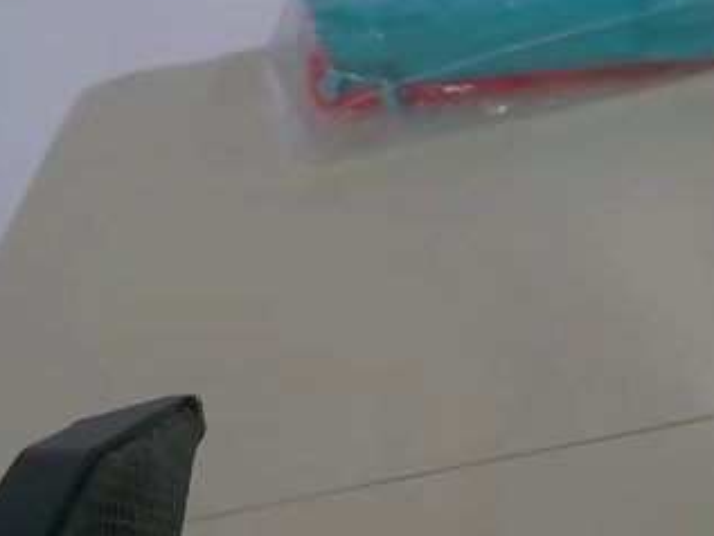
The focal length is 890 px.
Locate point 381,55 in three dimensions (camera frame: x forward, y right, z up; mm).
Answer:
(471, 13, 108)

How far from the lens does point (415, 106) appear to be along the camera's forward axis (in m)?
0.479

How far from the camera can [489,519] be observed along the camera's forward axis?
0.836 ft

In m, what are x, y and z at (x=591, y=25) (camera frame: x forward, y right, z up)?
(0.434, 0.113, 0.116)

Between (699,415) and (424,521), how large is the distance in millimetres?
91

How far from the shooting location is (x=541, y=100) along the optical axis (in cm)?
45.9

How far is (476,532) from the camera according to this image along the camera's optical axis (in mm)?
252

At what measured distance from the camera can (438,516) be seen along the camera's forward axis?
262 mm

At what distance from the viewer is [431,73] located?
466 millimetres

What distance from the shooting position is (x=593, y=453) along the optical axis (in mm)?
263

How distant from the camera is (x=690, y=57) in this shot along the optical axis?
17.22 inches

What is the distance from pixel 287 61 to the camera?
1.761ft

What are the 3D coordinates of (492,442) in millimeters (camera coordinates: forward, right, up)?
(280, 43, -56)
